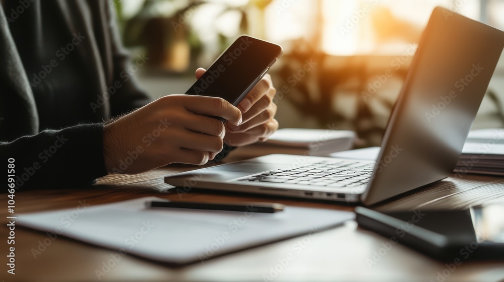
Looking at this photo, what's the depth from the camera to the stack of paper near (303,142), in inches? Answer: 42.4 inches
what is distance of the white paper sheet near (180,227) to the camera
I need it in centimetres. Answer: 60.9 centimetres
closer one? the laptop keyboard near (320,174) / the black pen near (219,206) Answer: The black pen
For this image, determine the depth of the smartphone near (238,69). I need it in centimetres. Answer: 82.3 centimetres
